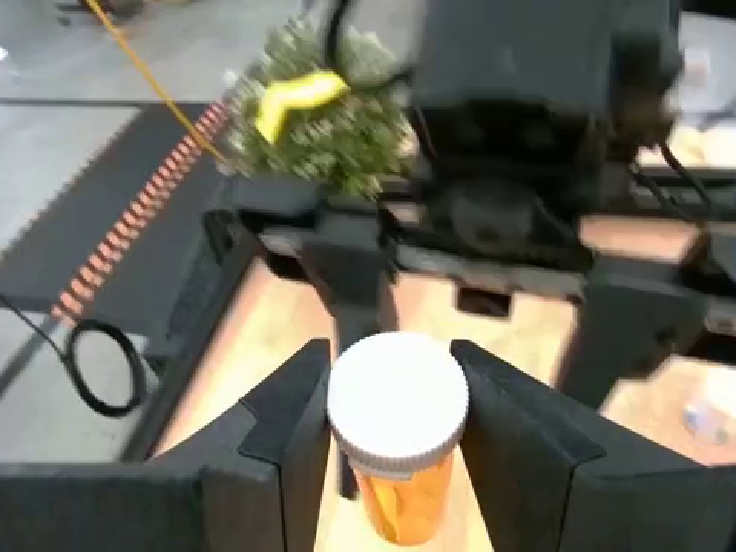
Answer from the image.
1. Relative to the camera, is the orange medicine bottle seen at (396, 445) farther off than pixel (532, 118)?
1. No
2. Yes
1.
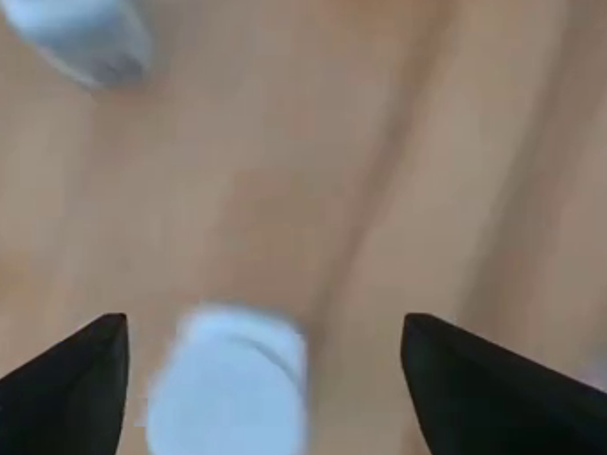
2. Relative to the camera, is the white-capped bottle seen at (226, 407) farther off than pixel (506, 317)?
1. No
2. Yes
1.
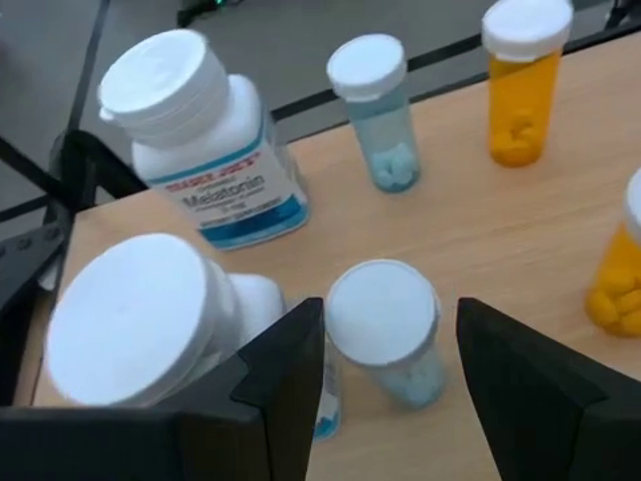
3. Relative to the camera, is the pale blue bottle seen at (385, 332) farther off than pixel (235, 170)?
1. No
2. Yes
1.
